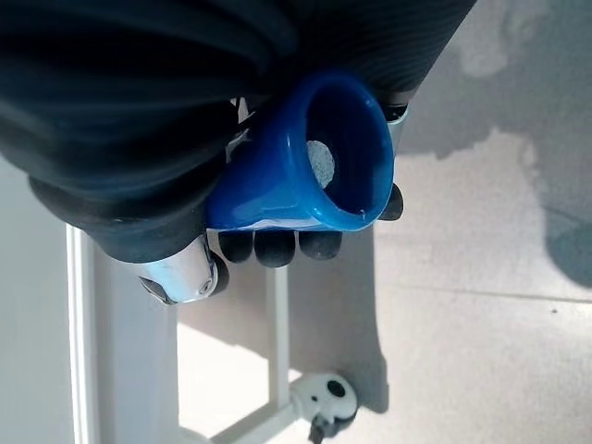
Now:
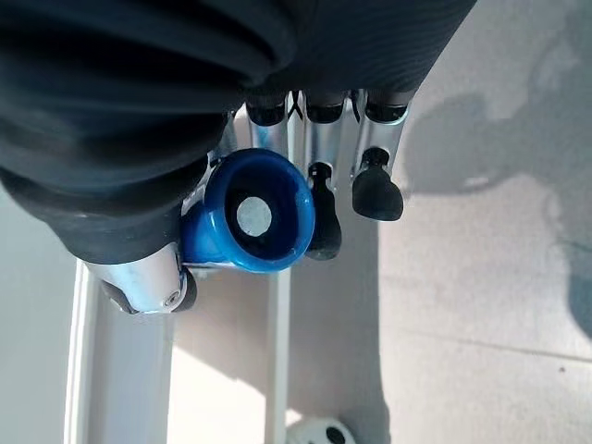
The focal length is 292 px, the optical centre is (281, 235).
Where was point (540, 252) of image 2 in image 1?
[534, 200]
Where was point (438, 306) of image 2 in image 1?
[433, 260]
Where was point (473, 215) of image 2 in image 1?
[468, 167]
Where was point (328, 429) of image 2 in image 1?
[329, 383]
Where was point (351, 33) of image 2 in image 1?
on the gripper
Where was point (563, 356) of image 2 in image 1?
[555, 298]
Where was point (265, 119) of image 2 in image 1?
moved
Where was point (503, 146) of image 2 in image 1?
[499, 94]
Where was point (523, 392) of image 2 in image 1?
[515, 335]
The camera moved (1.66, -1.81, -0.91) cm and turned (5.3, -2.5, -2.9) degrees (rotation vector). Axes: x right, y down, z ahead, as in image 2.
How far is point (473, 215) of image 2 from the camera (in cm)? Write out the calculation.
In image 1: (468, 167)
Lens distortion: small
Corrected for the turn = (468, 167) rotated by (-5.3, 2.5, 2.9) degrees = (486, 203)
Shift in x = 486 - 473 = 13 px
Pixels from centre = 486 - 281 = 205 px
Depth = (focal length * move right - pixels from centre * move ahead) / shift = (292 * 1.66 - 205 * (-0.91)) / 13 = (484.72 - (-186.55)) / 13 = 671.27 / 13 = 51.6 cm
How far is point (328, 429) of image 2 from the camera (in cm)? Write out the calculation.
In image 1: (329, 383)
Lens distortion: small
Corrected for the turn = (329, 383) rotated by (-5.3, 2.5, 2.9) degrees = (336, 423)
Shift in x = 336 - 328 = 8 px, too small to triangulate
Depth by eye ~ 66.4 cm
